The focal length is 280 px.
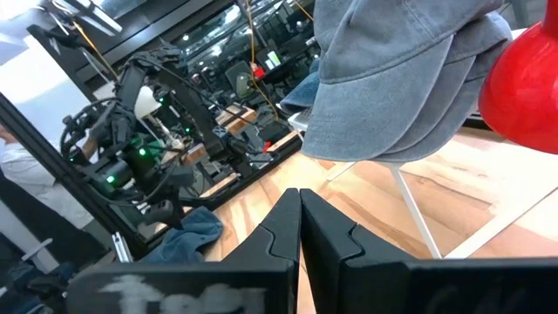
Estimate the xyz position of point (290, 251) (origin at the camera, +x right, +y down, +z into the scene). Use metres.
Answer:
(0.002, 0.020, 0.061)

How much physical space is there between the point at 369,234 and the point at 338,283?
1.4 cm

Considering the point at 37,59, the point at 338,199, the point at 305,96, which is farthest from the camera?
the point at 37,59

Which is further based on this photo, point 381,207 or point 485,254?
point 381,207

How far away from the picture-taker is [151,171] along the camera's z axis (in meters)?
0.57

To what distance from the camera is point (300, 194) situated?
99 mm

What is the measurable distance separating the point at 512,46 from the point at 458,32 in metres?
0.04

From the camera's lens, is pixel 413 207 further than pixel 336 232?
Yes

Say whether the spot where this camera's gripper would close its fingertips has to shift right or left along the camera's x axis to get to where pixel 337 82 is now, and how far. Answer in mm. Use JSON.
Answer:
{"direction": "right", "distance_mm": 45}

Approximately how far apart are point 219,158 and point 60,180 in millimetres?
392

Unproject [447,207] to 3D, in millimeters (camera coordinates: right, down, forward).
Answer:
(222, 67, 375)

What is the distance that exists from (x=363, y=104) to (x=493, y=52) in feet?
0.43

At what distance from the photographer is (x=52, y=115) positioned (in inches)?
116.32

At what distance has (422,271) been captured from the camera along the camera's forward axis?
3.5cm

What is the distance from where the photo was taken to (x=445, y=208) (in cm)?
37.5

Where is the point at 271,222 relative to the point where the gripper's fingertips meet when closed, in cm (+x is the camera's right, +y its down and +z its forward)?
(-1.3, -0.1, -3.4)

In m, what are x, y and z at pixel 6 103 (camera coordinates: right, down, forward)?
(-0.640, -0.125, 0.653)

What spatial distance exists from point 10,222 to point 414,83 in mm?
3973

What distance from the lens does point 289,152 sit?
2.706 ft

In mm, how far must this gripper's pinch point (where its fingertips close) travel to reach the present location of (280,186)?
596

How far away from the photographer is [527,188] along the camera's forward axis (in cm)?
33.3

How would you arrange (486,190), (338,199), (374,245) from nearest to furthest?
(374,245), (486,190), (338,199)

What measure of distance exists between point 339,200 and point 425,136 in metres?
0.29

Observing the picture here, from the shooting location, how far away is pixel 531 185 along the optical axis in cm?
33.4

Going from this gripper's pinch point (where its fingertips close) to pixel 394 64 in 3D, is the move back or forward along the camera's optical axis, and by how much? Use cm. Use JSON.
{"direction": "forward", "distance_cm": 13.2}

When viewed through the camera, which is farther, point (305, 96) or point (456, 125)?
point (305, 96)

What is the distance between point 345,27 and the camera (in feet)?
0.84
